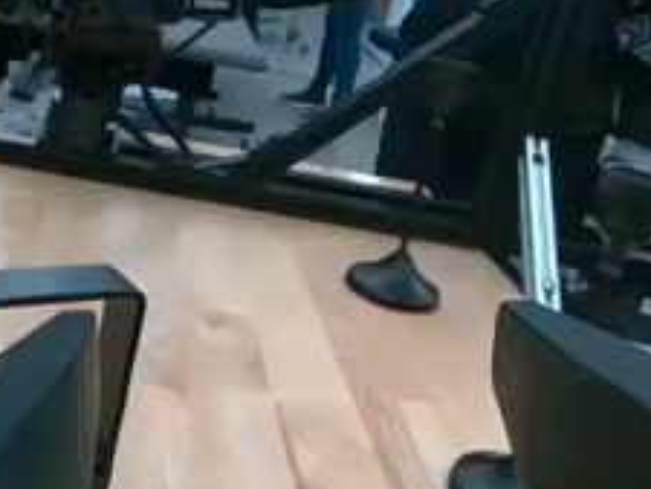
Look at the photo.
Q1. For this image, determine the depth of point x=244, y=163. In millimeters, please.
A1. 796

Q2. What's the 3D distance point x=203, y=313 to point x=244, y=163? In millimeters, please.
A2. 245

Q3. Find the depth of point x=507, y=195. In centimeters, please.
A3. 84.3

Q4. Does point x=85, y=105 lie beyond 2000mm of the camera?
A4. no

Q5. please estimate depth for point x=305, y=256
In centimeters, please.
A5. 72.1

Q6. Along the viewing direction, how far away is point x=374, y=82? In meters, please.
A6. 0.793

